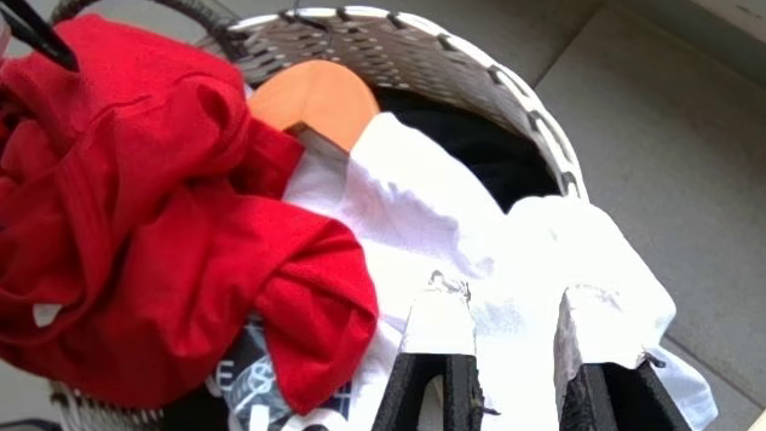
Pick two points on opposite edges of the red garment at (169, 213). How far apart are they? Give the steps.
Actual span ≈ 20.9 cm
Edge pixels: (98, 398), (228, 63)
Span in pixels = √((228 − 98)² + (398 − 63)²) = 359 px
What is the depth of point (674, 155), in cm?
73.6
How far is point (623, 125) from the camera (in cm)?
75.5
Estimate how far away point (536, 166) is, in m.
0.48
